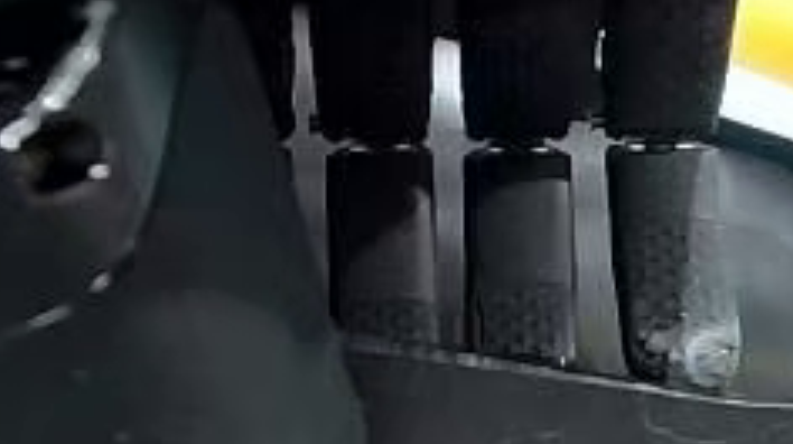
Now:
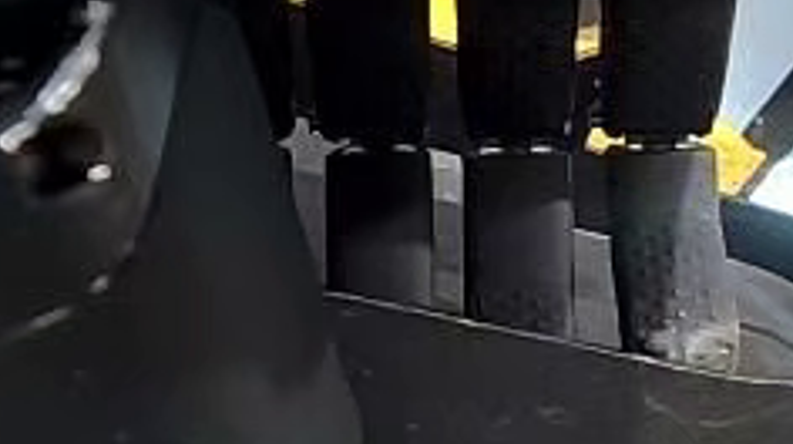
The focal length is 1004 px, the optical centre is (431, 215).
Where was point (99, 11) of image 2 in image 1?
on the gripper
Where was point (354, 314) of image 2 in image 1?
on the gripper
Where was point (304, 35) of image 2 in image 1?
moved
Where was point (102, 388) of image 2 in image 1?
on the gripper
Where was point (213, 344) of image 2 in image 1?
on the gripper
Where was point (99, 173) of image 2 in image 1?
on the gripper
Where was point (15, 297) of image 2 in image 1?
on the gripper
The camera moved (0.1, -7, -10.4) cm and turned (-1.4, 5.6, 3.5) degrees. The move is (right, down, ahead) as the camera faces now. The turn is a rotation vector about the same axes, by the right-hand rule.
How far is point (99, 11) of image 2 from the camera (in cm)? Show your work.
In image 1: it moves with the camera, so can't triangulate
Estimated depth: about 5.2 cm
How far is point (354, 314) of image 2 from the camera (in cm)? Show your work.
In image 1: it moves with the camera, so can't triangulate
Estimated depth: about 8.3 cm
